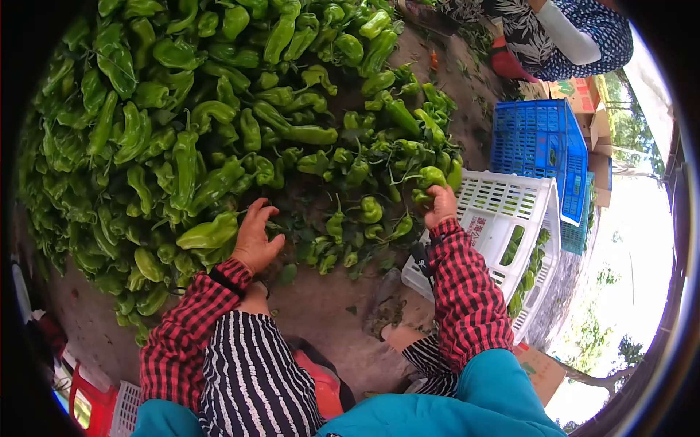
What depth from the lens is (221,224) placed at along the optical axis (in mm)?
342

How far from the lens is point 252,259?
318mm

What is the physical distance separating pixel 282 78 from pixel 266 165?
0.193 meters

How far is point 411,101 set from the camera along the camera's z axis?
540 millimetres

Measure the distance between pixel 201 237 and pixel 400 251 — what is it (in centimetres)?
49.2

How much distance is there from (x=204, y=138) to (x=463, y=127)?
73.8 centimetres

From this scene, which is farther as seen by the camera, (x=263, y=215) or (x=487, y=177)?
(x=487, y=177)

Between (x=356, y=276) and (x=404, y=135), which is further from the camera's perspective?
(x=356, y=276)

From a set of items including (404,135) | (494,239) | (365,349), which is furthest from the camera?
(365,349)

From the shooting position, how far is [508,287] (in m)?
0.350

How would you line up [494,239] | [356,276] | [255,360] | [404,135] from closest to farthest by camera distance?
1. [255,360]
2. [494,239]
3. [404,135]
4. [356,276]

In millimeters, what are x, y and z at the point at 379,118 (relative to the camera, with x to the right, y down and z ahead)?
(74, -256, 524)

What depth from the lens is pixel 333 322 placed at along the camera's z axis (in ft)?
2.043

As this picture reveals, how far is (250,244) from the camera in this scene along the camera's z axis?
12.82 inches

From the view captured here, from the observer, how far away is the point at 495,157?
69.0 centimetres

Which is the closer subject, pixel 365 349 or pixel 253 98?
pixel 253 98

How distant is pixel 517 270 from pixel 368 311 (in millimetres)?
421

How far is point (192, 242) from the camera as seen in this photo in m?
0.337

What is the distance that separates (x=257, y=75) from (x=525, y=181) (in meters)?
0.657

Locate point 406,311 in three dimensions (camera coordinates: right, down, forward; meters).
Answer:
(0.200, 0.322, 0.722)

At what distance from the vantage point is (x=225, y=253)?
396 mm

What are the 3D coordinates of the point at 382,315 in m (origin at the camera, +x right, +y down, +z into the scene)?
(0.092, 0.269, 0.588)

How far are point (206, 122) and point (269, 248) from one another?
25.2 cm
